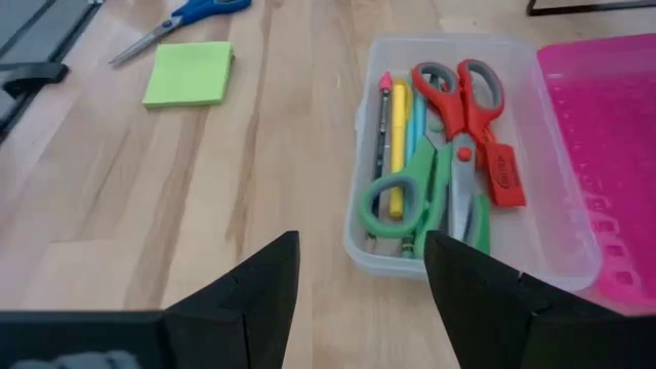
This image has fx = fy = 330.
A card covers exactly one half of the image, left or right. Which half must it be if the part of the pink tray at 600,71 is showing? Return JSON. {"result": "left"}
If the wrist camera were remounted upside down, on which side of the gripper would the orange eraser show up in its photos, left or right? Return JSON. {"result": "left"}
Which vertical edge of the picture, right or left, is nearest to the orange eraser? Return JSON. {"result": "right"}
